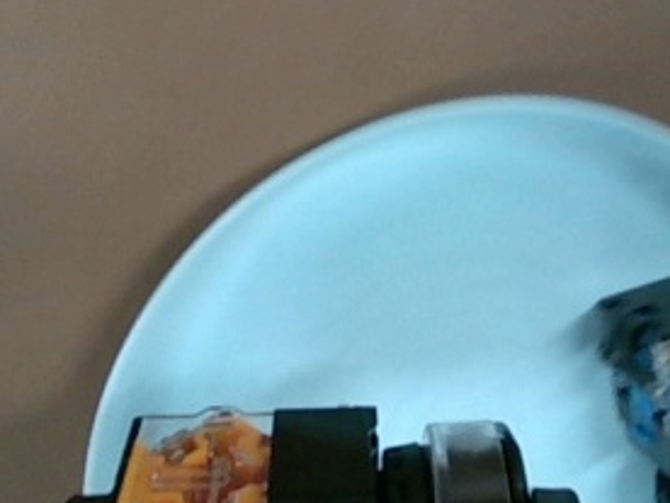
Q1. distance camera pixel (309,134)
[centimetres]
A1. 21.1 centimetres

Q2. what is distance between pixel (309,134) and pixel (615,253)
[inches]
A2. 3.3 inches

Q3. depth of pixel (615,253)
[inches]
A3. 9.2 inches

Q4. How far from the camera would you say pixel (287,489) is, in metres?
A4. 0.150 metres

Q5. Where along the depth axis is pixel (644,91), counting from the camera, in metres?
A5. 0.224 metres

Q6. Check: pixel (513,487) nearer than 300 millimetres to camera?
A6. yes

